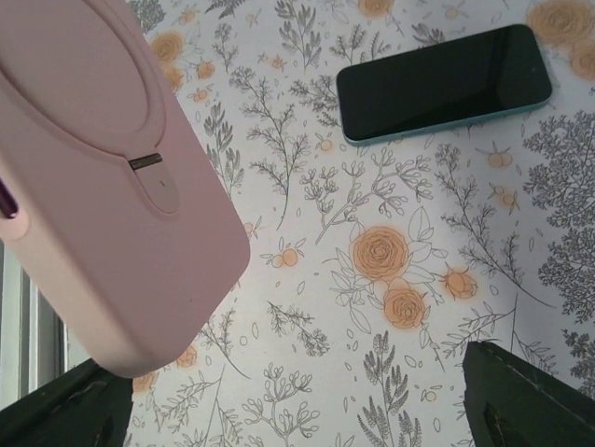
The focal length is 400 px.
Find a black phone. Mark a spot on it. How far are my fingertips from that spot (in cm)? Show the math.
Where the fingertips would meet: pixel (299, 369), depth ≈ 9.5 cm
Black phone: pixel (466, 80), depth ≈ 29.3 cm
Ahead = object depth − fingertip depth = 29.3 − 9.5 = 19.8 cm
Right of the fingertips ≈ 12.7 cm
Down from the fingertips ≈ -14.1 cm
Straight-line distance = √(ahead² + right² + down²) = √(19.8² + 12.7² + (-14.1)²) = 27.4 cm
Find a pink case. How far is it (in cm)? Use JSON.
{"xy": [35, 69], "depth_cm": 8.5}
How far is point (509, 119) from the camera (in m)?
0.285
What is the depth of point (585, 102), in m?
0.275
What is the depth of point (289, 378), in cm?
27.5
